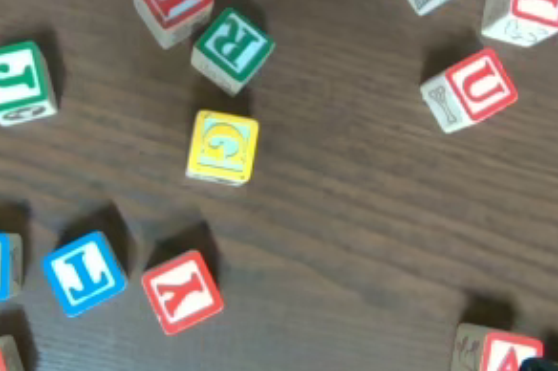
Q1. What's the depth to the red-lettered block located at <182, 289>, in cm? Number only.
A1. 28.6

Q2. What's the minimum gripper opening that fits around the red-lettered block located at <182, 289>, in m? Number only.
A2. 0.031

